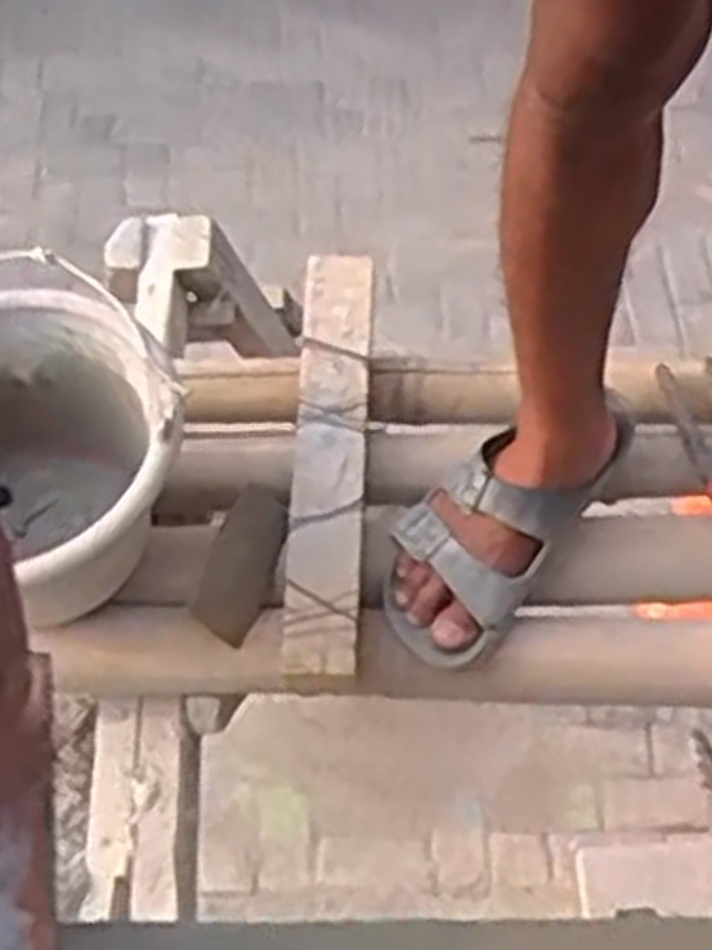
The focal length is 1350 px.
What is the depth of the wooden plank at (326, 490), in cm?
108.3
